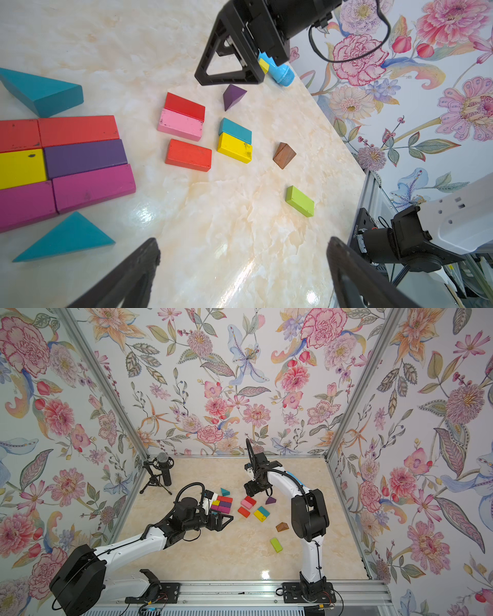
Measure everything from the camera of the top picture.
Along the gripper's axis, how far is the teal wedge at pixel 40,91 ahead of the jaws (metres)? 0.107 metres ahead.
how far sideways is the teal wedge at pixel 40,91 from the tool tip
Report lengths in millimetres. 193 millimetres left or so.
